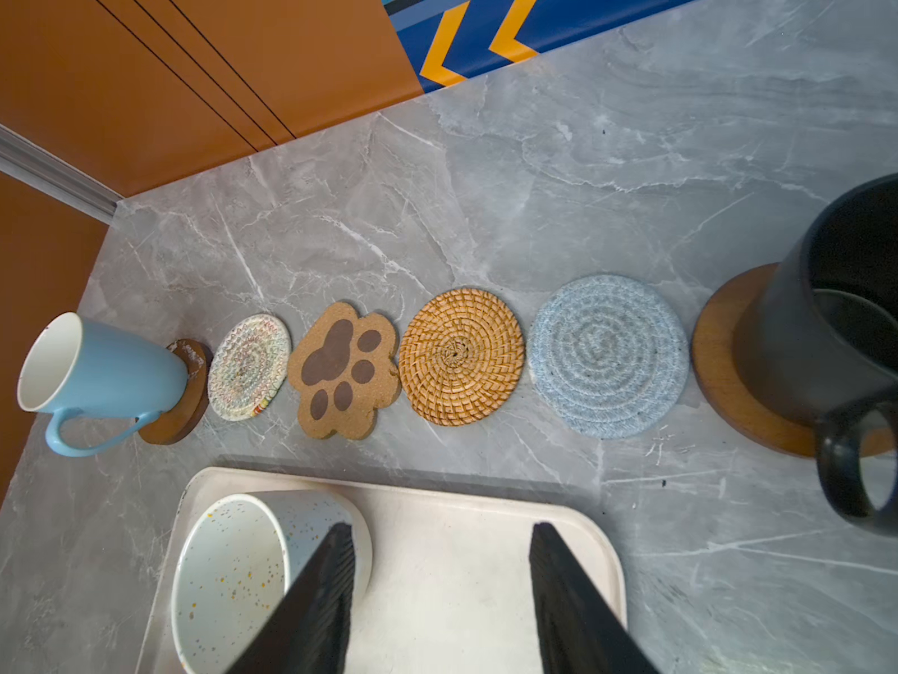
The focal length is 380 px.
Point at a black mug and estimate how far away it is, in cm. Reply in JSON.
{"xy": [883, 304], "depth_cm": 19.8}
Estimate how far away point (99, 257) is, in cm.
60.5
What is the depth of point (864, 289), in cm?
20.0
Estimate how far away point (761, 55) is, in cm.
29.3
